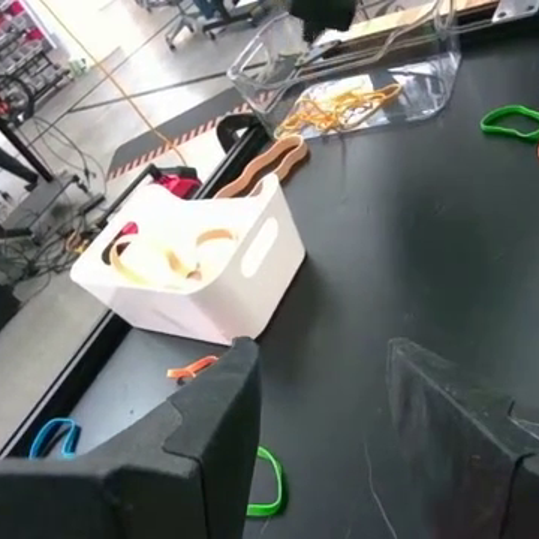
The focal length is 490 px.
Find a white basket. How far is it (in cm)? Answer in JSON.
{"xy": [222, 312], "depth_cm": 38.0}
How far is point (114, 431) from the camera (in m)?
0.411
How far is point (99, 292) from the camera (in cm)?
45.6
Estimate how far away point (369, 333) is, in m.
0.364
